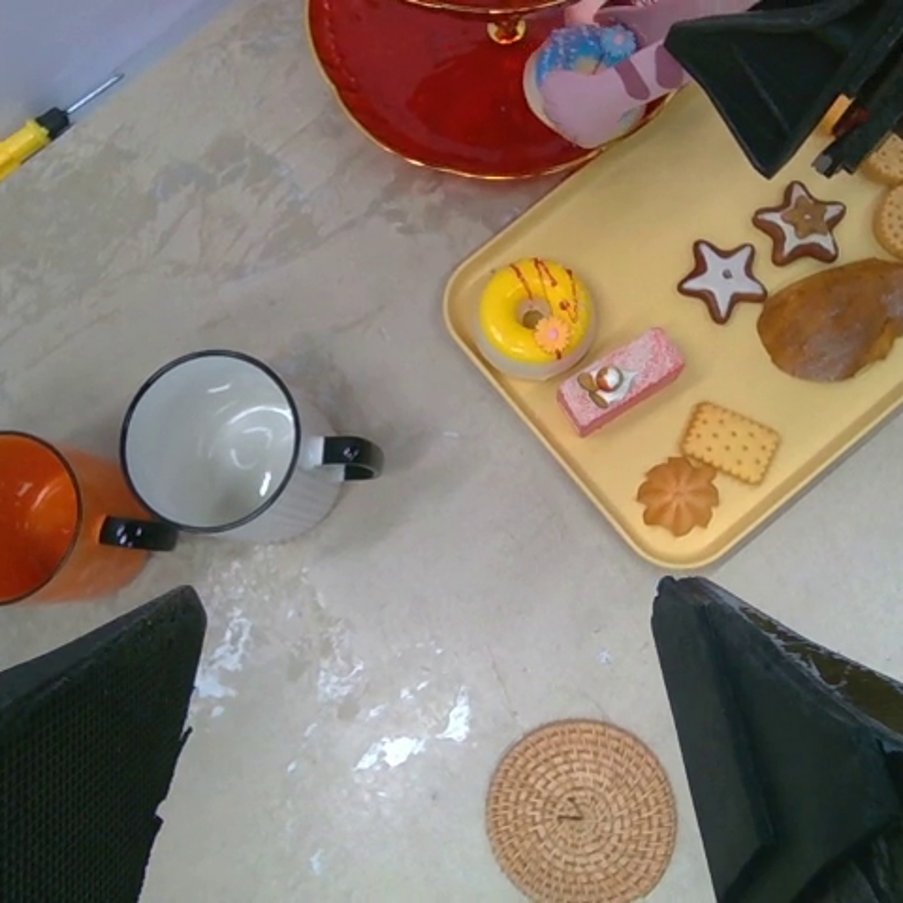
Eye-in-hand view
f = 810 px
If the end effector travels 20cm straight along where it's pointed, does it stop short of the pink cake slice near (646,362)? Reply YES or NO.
YES

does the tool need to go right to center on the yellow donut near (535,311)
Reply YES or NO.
YES

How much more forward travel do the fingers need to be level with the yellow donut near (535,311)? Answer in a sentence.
Along the gripper's pointing direction, the yellow donut near (535,311) lies ahead of the fingertips by 27.9cm.

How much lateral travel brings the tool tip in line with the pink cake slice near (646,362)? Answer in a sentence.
The side-to-side move that centers the gripper on the pink cake slice near (646,362) is 9.4cm right.

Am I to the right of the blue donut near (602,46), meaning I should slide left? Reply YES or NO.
NO

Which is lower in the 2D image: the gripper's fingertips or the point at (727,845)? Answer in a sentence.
The point at (727,845) is lower in the 2D image.

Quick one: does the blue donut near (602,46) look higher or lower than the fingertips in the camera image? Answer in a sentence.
In the camera image, the blue donut near (602,46) appears higher than the fingertips.

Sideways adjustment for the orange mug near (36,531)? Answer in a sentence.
The left/right displacement of the orange mug near (36,531) relative to the tool tip is 25.4cm left.

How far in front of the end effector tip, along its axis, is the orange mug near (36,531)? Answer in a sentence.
The forward offset of the orange mug near (36,531) from the gripper's fingertips along the gripper's axis is 20.5cm.

